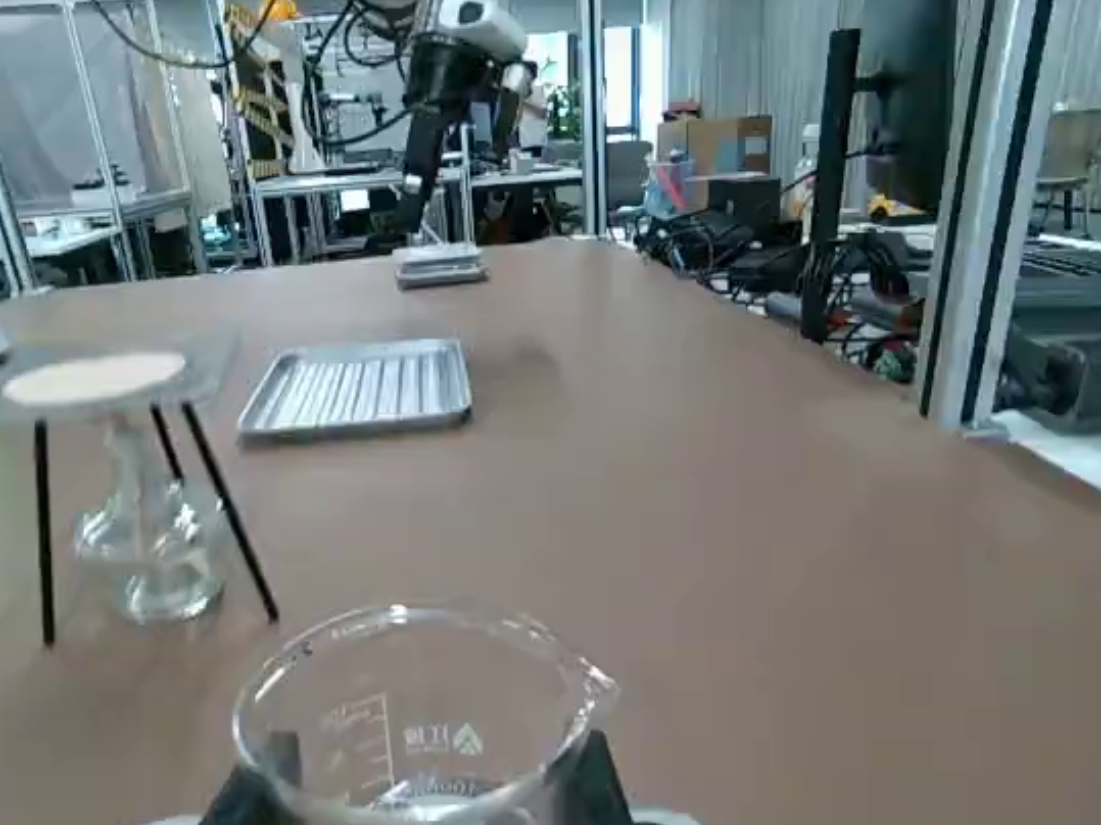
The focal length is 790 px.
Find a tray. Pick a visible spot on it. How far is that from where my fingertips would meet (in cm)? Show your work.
Where the fingertips would meet: at (435, 758), depth ≈ 15.6 cm
Tray: at (338, 391), depth ≈ 74.1 cm
Ahead = object depth − fingertip depth = 74.1 − 15.6 = 58.5 cm
Right of the fingertips ≈ -12.3 cm
Down from the fingertips ≈ -13.9 cm
Total distance = √(ahead² + right² + down²) = √(58.5² + (-12.3)² + (-13.9)²) = 61.4 cm
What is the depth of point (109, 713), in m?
0.347
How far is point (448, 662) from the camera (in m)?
0.178
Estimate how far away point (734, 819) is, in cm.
27.1
